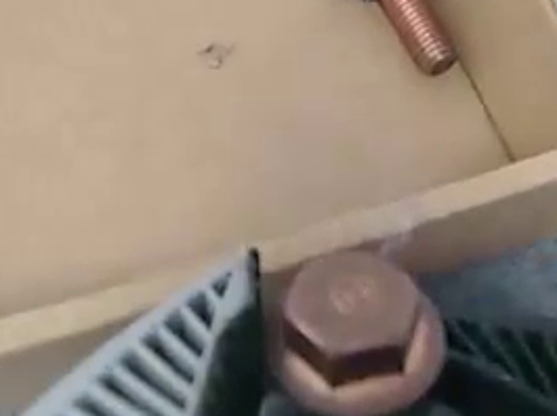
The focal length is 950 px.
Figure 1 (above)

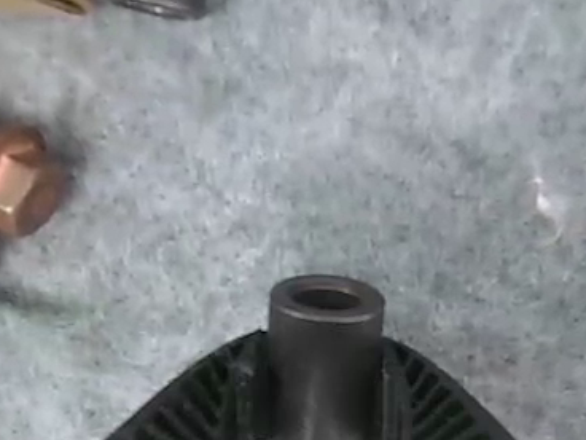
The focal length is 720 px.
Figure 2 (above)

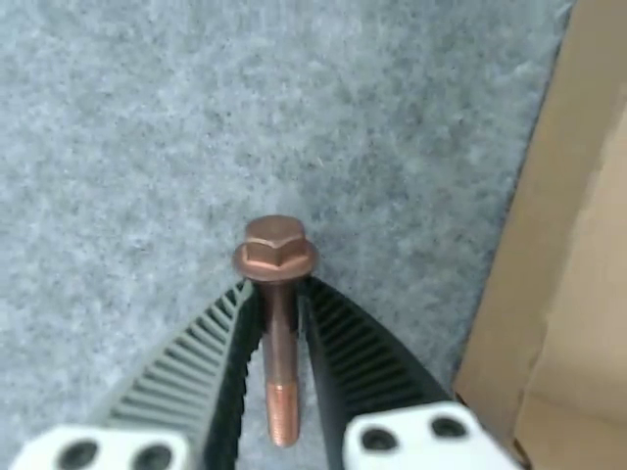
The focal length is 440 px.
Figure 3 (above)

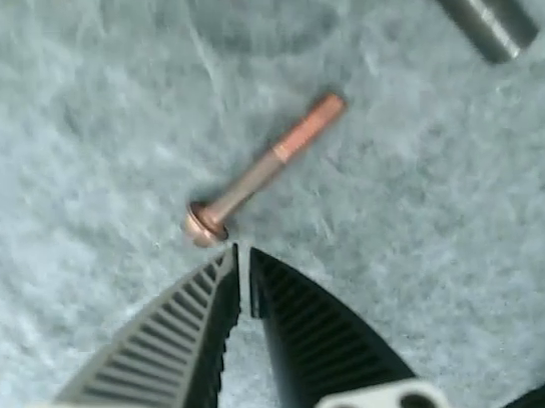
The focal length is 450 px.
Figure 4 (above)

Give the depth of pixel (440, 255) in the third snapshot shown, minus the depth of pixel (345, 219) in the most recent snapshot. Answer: -1.4 inches
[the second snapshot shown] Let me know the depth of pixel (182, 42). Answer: 5.2 inches
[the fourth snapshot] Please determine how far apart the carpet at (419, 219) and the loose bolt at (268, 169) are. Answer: 2.6 inches
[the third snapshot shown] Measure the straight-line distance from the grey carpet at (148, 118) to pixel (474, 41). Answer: 4.1 inches
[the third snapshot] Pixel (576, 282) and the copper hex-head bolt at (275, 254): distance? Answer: 4.2 inches
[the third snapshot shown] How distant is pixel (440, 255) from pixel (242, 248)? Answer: 2.8 inches
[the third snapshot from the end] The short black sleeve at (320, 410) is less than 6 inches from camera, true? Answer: Yes
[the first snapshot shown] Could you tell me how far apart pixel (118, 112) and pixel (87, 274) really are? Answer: 1.5 inches
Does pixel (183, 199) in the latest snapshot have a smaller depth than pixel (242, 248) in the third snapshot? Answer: No
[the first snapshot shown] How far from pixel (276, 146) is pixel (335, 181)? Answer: 0.6 inches
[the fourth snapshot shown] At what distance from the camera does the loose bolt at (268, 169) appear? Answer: 6.5 inches
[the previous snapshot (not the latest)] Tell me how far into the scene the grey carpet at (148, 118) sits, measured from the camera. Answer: 5.3 inches
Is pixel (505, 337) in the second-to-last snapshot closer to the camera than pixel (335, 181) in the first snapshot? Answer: Yes
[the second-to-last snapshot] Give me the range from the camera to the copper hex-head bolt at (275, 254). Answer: 4.2 inches
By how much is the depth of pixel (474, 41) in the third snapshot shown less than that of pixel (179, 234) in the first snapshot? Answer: 2.6 inches
